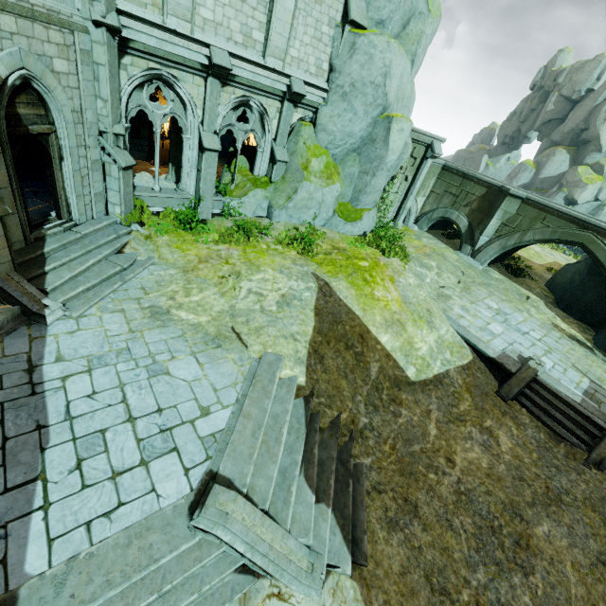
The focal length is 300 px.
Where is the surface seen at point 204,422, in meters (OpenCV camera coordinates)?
(-2.08, 2.51, 6.36)

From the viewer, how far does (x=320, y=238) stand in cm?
1346

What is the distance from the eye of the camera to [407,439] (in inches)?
341

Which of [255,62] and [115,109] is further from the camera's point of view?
[255,62]

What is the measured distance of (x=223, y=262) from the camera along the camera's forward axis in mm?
11039

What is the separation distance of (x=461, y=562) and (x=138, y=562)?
6.66 m

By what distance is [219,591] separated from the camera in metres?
4.73

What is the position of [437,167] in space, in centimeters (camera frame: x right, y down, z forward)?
(952, -959, 2138)

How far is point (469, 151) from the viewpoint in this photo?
2395 inches

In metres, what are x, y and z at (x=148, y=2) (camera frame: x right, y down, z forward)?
(-4.36, -8.46, 8.53)

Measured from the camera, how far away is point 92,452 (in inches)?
210

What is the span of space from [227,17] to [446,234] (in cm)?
2049

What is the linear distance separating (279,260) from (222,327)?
3884mm

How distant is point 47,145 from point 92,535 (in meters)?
9.13

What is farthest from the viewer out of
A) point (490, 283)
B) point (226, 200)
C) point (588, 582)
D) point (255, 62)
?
point (490, 283)

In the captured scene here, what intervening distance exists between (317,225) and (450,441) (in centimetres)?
1049

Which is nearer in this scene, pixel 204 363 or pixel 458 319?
pixel 204 363

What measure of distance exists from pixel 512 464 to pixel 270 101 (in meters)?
15.2

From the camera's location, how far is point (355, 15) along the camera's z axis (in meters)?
11.5

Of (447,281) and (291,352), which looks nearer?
(291,352)

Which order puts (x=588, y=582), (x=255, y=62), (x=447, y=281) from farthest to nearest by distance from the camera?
(x=447, y=281), (x=255, y=62), (x=588, y=582)

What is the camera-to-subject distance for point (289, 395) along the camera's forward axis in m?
7.66

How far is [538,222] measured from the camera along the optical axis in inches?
705
